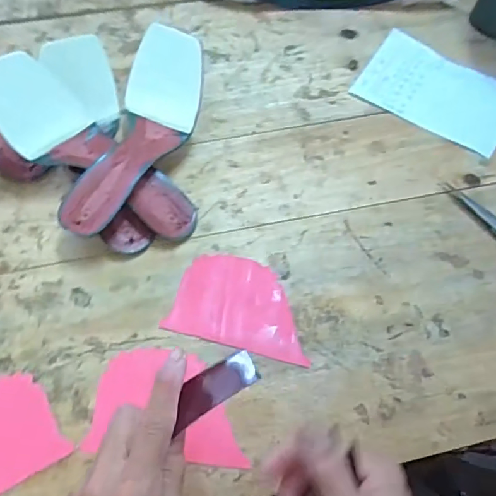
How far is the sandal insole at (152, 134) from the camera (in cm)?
46.9
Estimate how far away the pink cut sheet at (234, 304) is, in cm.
43.1
